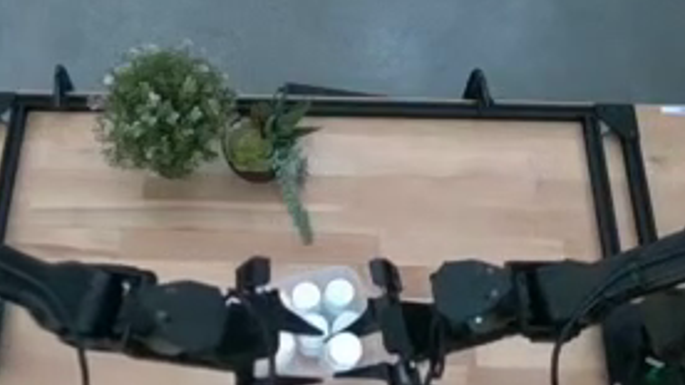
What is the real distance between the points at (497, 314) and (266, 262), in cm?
23.7
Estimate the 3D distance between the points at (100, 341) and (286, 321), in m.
0.204
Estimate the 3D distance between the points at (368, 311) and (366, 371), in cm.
6.5
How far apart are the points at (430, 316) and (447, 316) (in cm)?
1.8
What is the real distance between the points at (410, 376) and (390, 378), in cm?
2.6
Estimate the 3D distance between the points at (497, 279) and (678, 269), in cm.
16.0
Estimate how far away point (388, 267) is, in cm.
87.5
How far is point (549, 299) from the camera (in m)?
0.794
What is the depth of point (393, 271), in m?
0.876
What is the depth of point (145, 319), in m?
0.711
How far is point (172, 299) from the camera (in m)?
0.688
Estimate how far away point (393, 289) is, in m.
0.882
